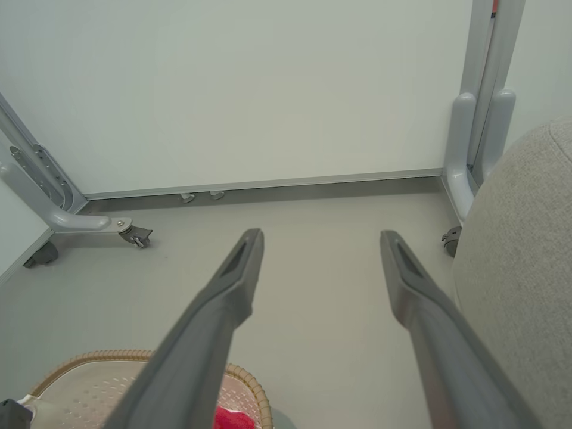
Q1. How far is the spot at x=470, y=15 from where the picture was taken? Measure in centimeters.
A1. ~42.1 centimeters

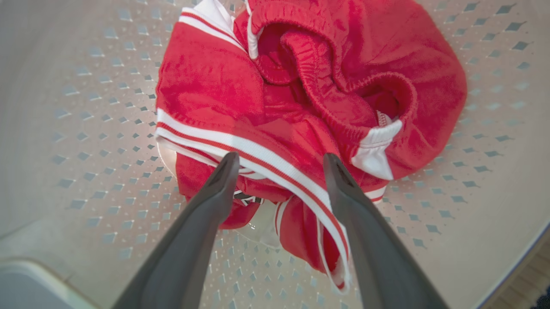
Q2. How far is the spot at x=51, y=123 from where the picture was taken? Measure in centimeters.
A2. ~9.5 centimeters

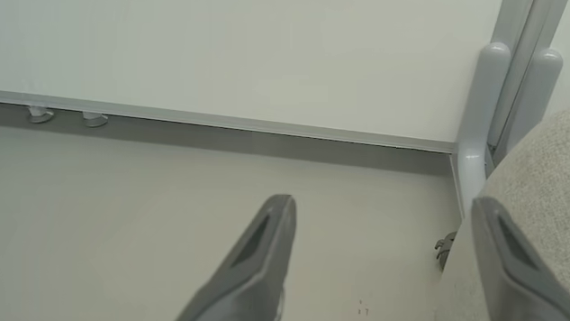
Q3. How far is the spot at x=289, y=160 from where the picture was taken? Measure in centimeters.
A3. ~69.7 centimeters

